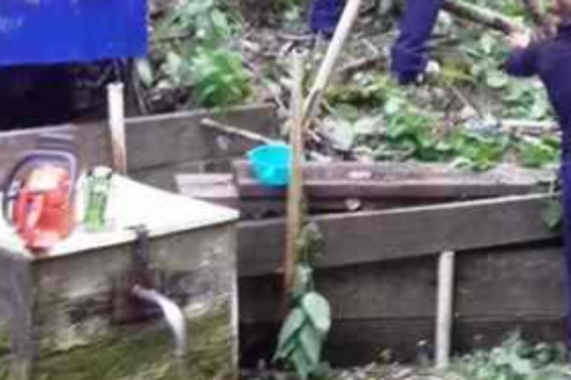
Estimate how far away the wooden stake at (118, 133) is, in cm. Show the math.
Edges: (115, 81), (119, 173)
Real span ≈ 36.3 cm
Span in the image = sqrt((119 - 115)^2 + (173 - 81)^2) = 92 px
Focal length ≈ 1350 px
Distance from the camera = focal length * real span / span in the image = 1350 * 36.3 / 92 = 532.7 cm
